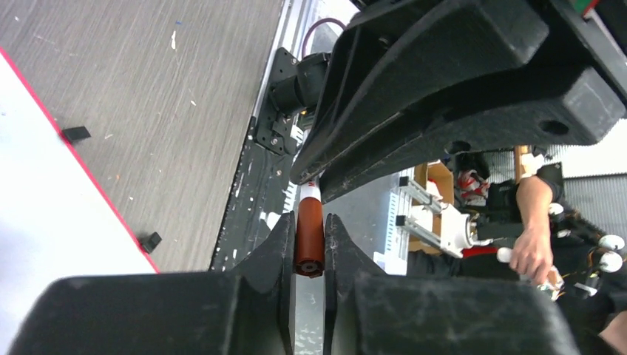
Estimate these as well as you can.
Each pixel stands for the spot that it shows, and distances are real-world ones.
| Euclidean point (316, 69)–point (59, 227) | 366 millimetres |
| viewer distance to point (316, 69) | 471 millimetres |
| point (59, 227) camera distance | 305 millimetres |
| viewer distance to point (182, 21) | 458 millimetres |
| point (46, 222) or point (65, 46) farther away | point (65, 46) |
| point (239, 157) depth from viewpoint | 512 millimetres |
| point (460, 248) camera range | 1022 millimetres |
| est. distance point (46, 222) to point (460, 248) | 1039 millimetres |
